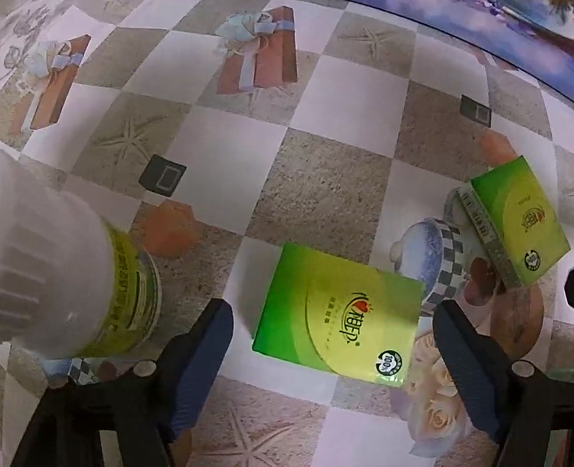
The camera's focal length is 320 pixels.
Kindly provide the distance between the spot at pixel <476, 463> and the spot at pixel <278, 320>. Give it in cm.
Roughly 13.4cm
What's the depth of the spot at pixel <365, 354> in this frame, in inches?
Roughly 4.6in
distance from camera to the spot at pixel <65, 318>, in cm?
Roughly 7.1cm
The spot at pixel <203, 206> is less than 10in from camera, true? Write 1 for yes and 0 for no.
1
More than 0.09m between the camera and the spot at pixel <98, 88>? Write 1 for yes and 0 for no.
1
